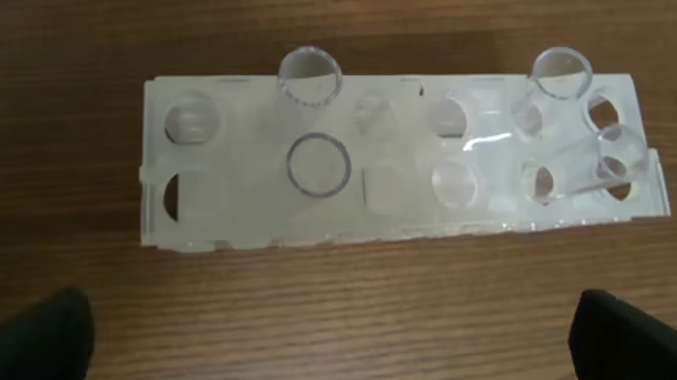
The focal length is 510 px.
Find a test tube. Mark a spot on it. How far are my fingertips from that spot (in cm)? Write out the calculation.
Where the fingertips would meet: at (329, 320), depth ≈ 9.6 cm
Test tube: at (539, 99), depth ≈ 18.8 cm
Forward = object depth - fingertip depth = 18.8 - 9.6 = 9.2 cm
Right of the fingertips ≈ 7.8 cm
Down from the fingertips ≈ -4.8 cm
Total distance = √(forward² + right² + down²) = √(9.2² + 7.8² + (-4.8)²) = 13.0 cm
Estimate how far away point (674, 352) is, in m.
0.068
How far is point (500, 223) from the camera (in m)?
0.173
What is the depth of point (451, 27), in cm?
29.4
